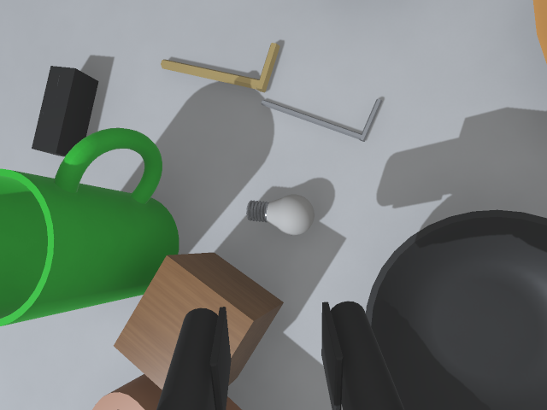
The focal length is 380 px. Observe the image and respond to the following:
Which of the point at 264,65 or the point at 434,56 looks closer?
the point at 434,56

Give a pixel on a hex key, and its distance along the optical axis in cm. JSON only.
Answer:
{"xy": [329, 125], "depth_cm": 21.4}

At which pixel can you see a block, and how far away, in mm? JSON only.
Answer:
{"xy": [64, 110], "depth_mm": 246}

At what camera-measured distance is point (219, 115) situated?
238 mm

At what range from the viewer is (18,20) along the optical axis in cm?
29.5

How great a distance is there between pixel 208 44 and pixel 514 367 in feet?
0.81

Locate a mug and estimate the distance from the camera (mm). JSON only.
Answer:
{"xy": [82, 233], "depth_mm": 162}

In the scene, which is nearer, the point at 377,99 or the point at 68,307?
the point at 68,307

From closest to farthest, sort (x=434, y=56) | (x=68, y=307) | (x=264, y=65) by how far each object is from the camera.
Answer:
(x=68, y=307), (x=434, y=56), (x=264, y=65)

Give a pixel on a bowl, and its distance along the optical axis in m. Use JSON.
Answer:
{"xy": [467, 313], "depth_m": 0.185}

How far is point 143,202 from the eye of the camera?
21.9cm

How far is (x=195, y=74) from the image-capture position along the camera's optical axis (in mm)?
241

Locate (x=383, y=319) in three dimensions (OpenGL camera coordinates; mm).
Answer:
(53, -55, -181)

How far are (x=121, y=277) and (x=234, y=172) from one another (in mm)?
87

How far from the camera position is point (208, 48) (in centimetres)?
24.4

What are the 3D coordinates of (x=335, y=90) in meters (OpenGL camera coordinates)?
(0.036, 0.067, -0.218)

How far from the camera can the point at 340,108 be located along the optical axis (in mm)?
216

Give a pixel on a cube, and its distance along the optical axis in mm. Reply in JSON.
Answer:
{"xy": [190, 292], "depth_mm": 175}

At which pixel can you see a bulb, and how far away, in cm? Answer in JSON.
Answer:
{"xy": [284, 213], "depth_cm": 19.7}

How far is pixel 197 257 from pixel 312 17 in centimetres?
15.7

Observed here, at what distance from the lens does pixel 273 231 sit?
22.1cm

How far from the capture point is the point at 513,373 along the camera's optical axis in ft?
0.58

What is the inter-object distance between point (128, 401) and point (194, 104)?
172 mm
